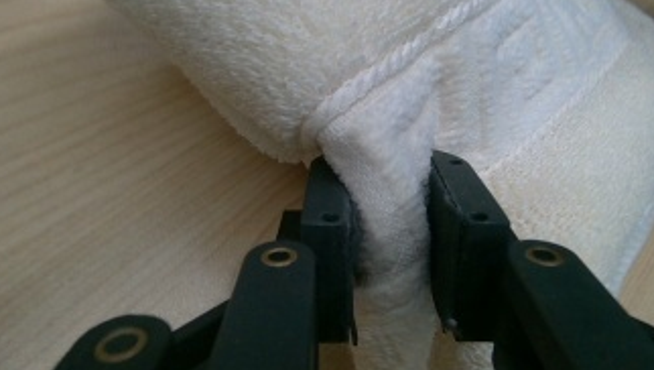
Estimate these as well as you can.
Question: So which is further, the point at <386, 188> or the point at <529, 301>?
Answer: point at <386, 188>

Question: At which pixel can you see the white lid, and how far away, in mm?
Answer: can't see any white lid

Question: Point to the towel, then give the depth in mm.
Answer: <388, 224>, 90 mm

